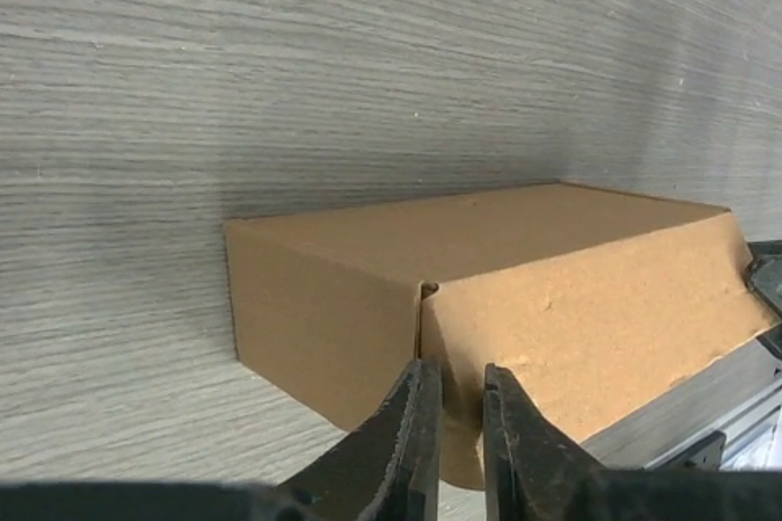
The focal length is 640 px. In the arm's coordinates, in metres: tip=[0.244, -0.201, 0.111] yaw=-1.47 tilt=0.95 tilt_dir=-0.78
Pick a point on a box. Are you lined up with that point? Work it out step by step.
Box: at (606, 294)
Where the gripper would land if it went straight down: (391, 347)
Offset right in the image ~ 0.063 m
Offset up in the image ~ 0.004 m
Image right, in the arm's axes = (cos(yaw), sin(yaw)) = (cos(-1.47), sin(-1.47)) = (0.101, -0.995)
Image up, in the arm's axes = (-sin(yaw), cos(yaw)) = (0.995, 0.101)
Move = offset right * image right + offset up * image up = 0.063 * (0.101, -0.995) + 0.004 * (0.995, 0.101) = (0.010, -0.062) m
Goal = tip + move = (0.244, -0.201) + (0.010, -0.062) = (0.254, -0.263) m
Length of the move = sqrt(0.010**2 + (-0.062)**2) = 0.063 m
Lined up (within 0.02 m)? 0.063 >= 0.02, so no
